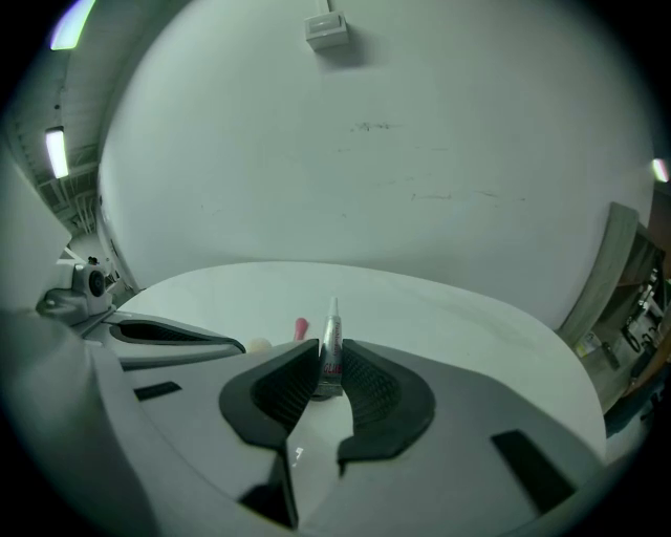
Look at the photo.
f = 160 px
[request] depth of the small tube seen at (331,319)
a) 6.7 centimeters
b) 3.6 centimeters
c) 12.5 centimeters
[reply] c) 12.5 centimeters
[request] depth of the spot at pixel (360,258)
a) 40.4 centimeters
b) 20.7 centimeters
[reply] a) 40.4 centimeters
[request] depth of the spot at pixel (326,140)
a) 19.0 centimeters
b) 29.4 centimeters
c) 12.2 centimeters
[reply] b) 29.4 centimeters
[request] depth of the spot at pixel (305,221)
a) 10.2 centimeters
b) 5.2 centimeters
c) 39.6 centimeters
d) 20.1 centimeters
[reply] c) 39.6 centimeters
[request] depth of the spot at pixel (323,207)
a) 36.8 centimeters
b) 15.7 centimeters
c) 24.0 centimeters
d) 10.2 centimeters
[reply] a) 36.8 centimeters
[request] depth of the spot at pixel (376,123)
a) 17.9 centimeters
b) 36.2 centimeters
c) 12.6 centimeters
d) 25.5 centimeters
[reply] d) 25.5 centimeters
